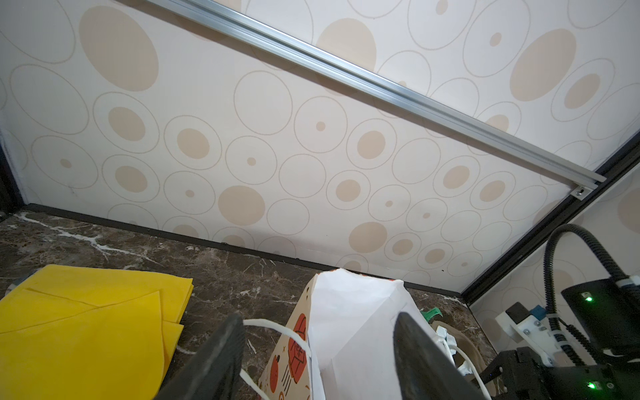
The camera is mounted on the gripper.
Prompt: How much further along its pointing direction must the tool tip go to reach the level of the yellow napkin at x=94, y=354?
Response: 10.2 centimetres.

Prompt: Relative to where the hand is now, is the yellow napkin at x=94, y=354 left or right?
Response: Left.

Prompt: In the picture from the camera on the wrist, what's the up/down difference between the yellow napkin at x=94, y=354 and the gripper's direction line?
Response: Down 19.4 centimetres.

